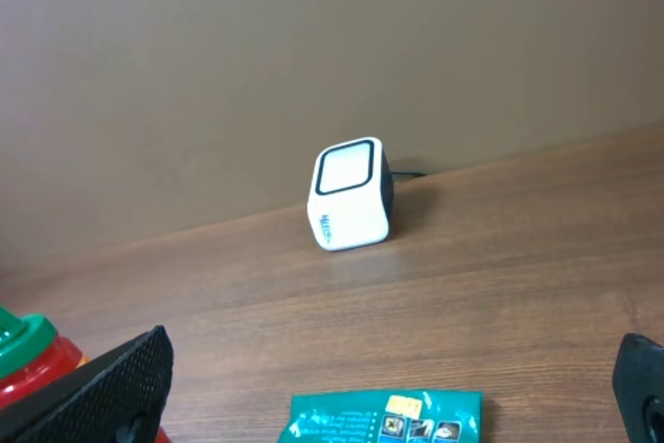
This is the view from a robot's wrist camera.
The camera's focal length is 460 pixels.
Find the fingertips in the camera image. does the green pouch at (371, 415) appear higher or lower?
In the camera image, the green pouch at (371, 415) appears lower than the fingertips.
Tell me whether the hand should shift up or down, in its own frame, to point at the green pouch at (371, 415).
You'd move down.
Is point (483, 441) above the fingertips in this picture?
No.
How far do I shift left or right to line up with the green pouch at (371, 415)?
Around 1.4 cm left.
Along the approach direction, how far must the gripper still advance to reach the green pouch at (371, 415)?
Close to 12.9 cm.
